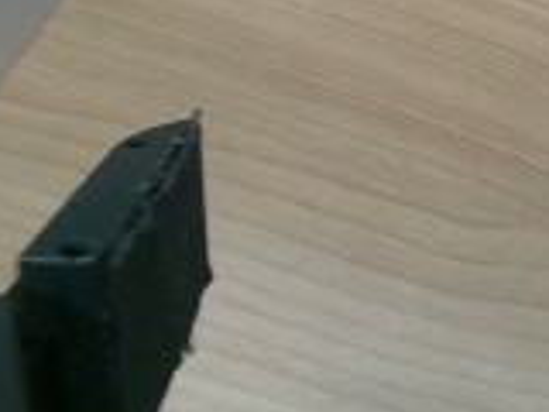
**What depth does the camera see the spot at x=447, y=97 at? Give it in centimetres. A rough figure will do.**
That's 20 cm.

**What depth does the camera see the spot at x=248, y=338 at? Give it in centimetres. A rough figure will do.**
That's 17 cm.

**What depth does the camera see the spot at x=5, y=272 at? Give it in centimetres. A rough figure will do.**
That's 18 cm.

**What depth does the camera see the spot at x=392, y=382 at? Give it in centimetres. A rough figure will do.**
That's 16 cm.

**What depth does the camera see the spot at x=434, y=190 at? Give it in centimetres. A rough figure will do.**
That's 18 cm.

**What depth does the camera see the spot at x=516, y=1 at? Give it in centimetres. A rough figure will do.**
That's 21 cm.

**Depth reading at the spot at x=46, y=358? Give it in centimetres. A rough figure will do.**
It's 7 cm away.

